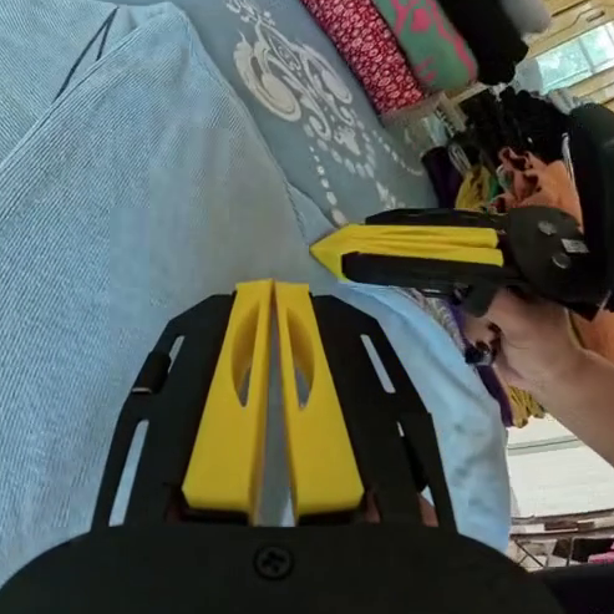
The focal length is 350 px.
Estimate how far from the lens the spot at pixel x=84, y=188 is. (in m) Somewhere near 0.140 m.
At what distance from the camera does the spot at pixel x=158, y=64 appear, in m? Somewhere near 0.186 m.
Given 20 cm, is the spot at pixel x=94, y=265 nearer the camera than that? yes
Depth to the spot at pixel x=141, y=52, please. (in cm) About 17.6 cm from the camera.
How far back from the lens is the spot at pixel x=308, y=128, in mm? Its depth is about 340 mm.
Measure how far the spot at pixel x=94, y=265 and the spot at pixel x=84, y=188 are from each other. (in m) Roughly 0.040 m.
